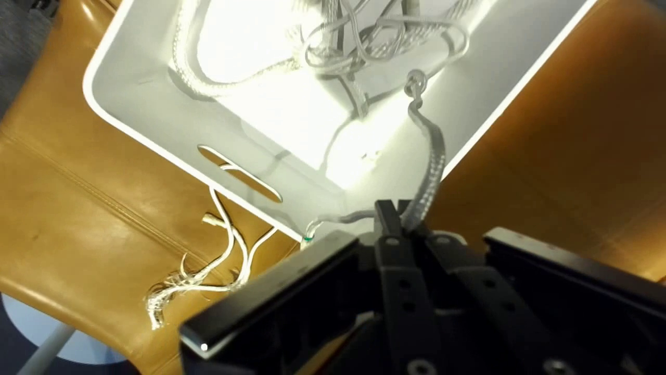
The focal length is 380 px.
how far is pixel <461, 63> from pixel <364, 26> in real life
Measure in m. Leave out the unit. 0.121
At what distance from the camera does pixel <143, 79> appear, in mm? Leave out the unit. 380
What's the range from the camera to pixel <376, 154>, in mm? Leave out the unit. 497
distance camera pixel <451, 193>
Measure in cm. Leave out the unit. 42.8
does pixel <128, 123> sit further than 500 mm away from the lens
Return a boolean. False
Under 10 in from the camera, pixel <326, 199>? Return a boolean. False
